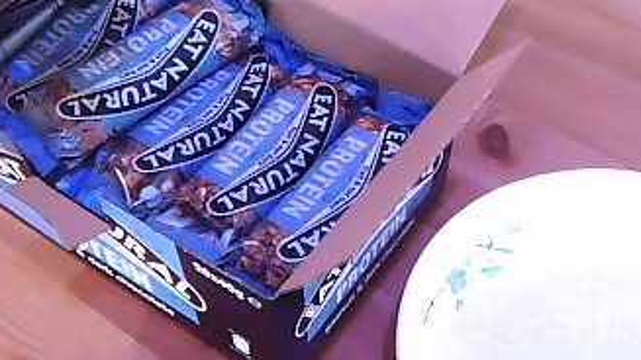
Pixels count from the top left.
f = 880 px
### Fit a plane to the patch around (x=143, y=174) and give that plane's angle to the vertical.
82 degrees

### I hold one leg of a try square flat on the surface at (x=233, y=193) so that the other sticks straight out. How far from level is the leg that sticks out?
87 degrees

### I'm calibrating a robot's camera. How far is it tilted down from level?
53 degrees

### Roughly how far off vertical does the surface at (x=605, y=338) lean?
88 degrees

